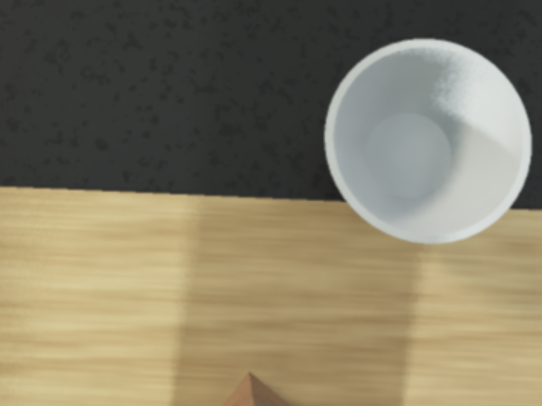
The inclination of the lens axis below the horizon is 84°.
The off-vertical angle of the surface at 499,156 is 23°.
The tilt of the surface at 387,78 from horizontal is 66°.
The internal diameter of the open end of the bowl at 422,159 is 10.3 cm.
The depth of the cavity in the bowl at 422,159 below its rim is 5.7 cm.
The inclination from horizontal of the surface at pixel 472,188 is 63°.
